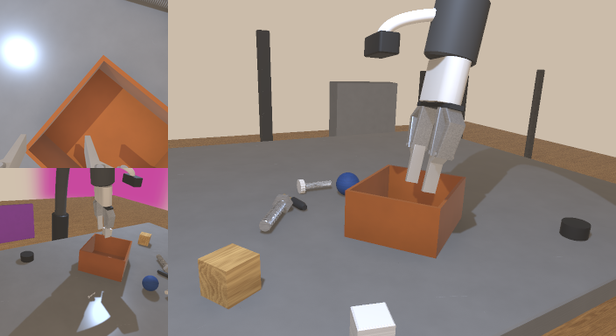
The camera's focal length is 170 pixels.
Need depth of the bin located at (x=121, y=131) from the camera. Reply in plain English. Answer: It's 22.5 cm away.
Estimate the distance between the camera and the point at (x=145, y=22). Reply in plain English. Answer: It's 23.2 cm away.
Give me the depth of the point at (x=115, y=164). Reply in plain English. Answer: I'd estimate 22.4 cm.
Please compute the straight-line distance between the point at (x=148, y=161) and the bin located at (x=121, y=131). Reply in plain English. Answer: My estimate is 5.1 cm.
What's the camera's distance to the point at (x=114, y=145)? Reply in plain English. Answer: Estimated at 22.4 cm.
